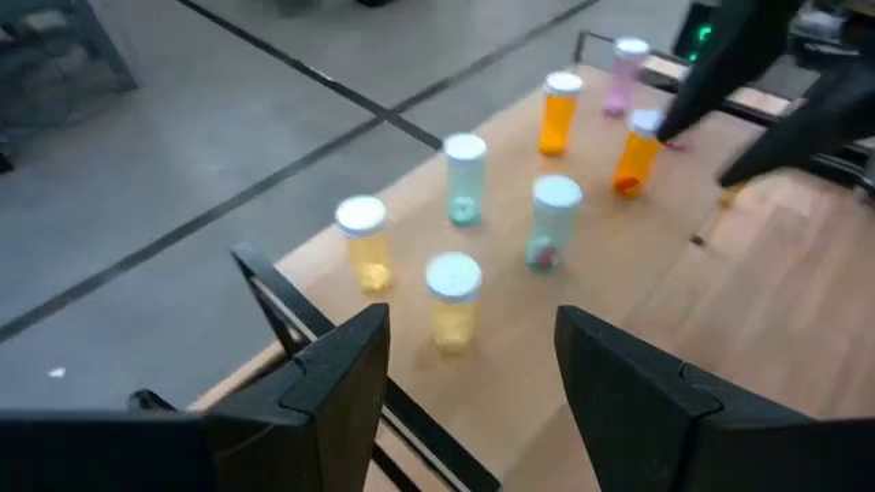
In the wrist camera's frame, what's the left/right, up/down and forward/back translation from the pink bottle near (x=630, y=47) to the yellow medicine bottle near (x=360, y=213)?
A: 20.5 centimeters to the right, 15.2 centimeters down, 13.2 centimeters back
B: 20.5 centimeters to the left, 15.2 centimeters down, 13.2 centimeters back
C: 20.5 centimeters to the right, 15.2 centimeters up, 13.2 centimeters back
D: 20.5 centimeters to the left, 15.2 centimeters up, 13.2 centimeters back

B

To reach the white cap near (x=454, y=275), does the pink bottle near (x=630, y=47) need to go left or right, judging by the image?
A: left
B: right

A

To get the white cap near (x=454, y=275) to the pink bottle near (x=630, y=47), which way does it have to go in the frame: down or up?
A: up
B: down

A

With the camera as the reference point, is the pink bottle near (x=630, y=47) closer or farther than the white cap near (x=454, y=275)?
A: farther
B: closer

A

Is the white cap near (x=454, y=275) narrower than 6.4 centimeters or not?
A: No
B: Yes

B

